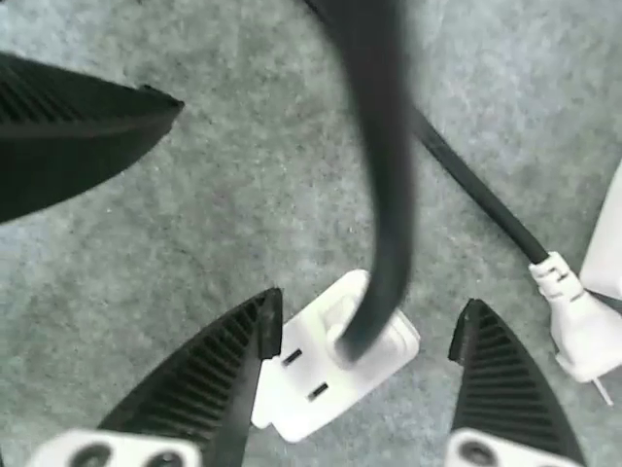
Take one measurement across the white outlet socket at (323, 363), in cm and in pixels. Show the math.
Physical size: about 3.3 cm
Endpoints: (288, 320), (355, 402)
Size in pixels = sqrt((355 - 288)^2 + (402 - 320)^2) = 106 px
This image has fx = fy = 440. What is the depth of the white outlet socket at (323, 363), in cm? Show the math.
Distance = focal length * physical size / size in pixels = 440 * 3.3 / 106 = 13.7 cm
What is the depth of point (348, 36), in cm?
12.5
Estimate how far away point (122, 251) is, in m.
0.141
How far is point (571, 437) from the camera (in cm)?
7.9
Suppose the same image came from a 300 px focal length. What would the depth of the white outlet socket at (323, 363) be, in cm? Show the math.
Distance = focal length * physical size / size in pixels = 300 * 3.3 / 106 = 9.3 cm
